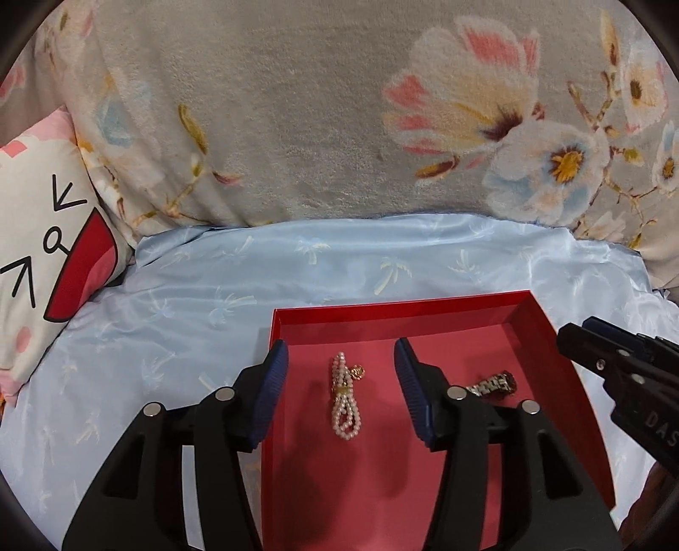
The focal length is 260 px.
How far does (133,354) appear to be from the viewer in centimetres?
19.8

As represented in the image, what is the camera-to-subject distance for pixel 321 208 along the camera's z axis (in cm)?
33.3

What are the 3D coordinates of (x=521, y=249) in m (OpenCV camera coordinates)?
(0.230, -0.033, 0.272)

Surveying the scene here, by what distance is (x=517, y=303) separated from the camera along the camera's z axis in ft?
0.71

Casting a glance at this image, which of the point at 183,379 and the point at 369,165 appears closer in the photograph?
the point at 183,379

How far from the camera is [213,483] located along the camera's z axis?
0.04 metres

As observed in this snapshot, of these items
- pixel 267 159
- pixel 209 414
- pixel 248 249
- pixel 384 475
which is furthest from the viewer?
pixel 248 249

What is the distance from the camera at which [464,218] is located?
0.31 meters

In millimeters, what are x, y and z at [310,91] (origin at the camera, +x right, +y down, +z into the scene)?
(-30, -183, 212)

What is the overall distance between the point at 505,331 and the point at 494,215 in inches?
6.97

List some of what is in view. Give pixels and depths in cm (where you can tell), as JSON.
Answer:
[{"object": "folded pearl necklace", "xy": [345, 401]}, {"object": "white cartoon pillow", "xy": [46, 237]}, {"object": "grey floral blanket", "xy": [318, 106], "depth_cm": 22.5}, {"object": "watch", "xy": [492, 383], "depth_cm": 17.6}, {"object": "sheet", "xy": [191, 305], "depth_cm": 24.0}, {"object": "shallow red box", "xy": [399, 308], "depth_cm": 20.4}]

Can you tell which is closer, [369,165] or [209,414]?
[209,414]

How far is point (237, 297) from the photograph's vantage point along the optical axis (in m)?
0.25

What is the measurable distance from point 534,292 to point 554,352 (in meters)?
0.10

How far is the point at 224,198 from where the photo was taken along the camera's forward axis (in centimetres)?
31.2

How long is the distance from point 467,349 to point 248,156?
312mm

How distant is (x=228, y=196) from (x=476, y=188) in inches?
12.70

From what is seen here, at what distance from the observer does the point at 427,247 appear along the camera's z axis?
11.71 inches
